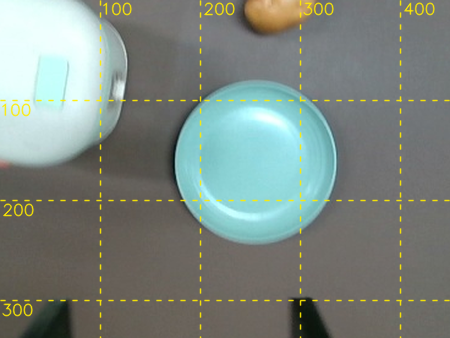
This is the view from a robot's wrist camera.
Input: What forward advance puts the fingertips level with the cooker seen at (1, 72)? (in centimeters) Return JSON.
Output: {"value_cm": 26}
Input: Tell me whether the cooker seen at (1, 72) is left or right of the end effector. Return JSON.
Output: {"value": "left"}
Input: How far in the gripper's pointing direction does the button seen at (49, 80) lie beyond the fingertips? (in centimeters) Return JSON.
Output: {"value_cm": 27}
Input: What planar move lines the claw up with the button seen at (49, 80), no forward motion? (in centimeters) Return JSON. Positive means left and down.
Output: {"left_cm": 14, "down_cm": -7}
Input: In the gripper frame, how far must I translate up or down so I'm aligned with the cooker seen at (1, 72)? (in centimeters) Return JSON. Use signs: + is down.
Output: {"down_cm": -8}
